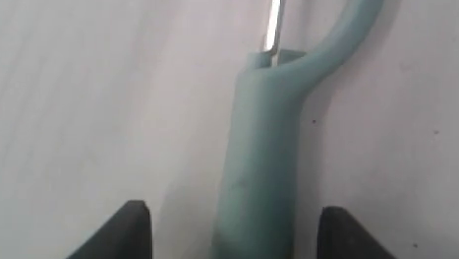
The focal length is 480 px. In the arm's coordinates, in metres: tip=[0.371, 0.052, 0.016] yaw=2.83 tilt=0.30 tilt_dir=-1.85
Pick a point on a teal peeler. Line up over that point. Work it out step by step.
Teal peeler: pixel (263, 194)
Spot straight below the gripper: (234, 245)
Gap right in the image: about 0.007 m
Gap up in the image: about 0.014 m
Image right, in the arm's axes = (cos(yaw), sin(yaw)) = (cos(2.83), sin(2.83)) = (-0.952, 0.307)
Image up, in the arm's axes = (-sin(yaw), cos(yaw)) = (-0.307, -0.952)
Move = gap right * image right + gap up * image up = 0.007 * (-0.952, 0.307) + 0.014 * (-0.307, -0.952) = (-0.011, -0.011) m
Target = tip + move = (0.371, 0.052) + (-0.011, -0.011) = (0.360, 0.041) m
Distance to move = sqrt((-0.011)^2 + (-0.011)^2) = 0.016 m
Already lined up (within 0.02 m)? 0.016 < 0.02, so yes
